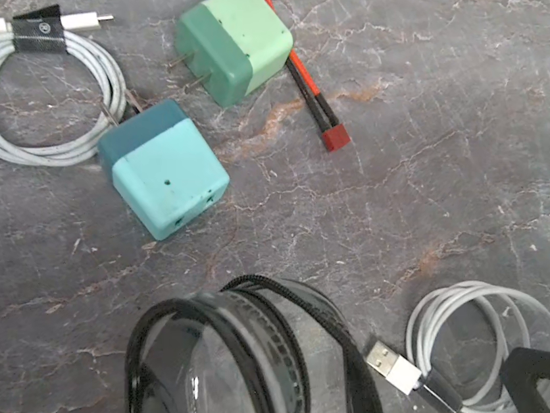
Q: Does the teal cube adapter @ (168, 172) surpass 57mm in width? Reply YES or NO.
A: NO
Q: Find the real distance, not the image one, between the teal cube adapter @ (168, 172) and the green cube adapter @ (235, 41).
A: 73mm
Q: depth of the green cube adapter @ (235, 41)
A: 214mm
